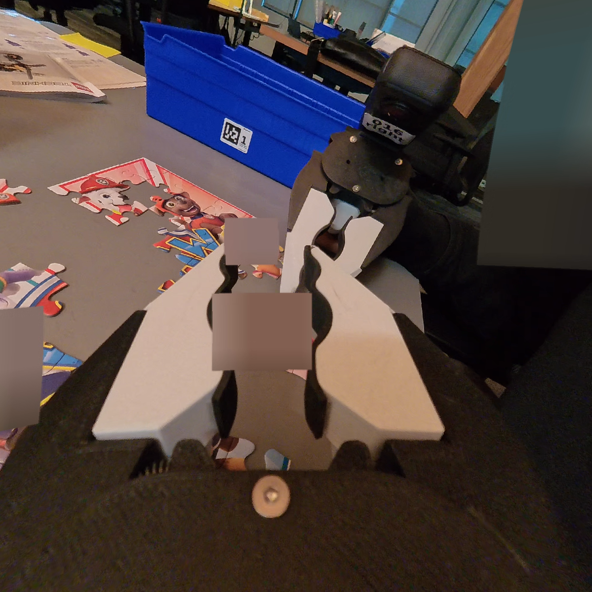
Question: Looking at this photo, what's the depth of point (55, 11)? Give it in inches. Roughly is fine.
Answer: ~77 in

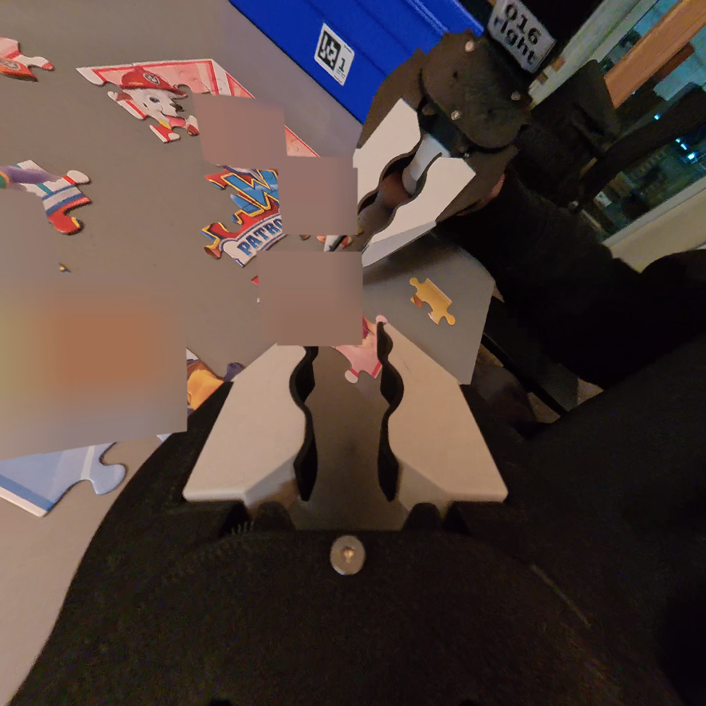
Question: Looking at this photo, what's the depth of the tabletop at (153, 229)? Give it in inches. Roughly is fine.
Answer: ~7 in

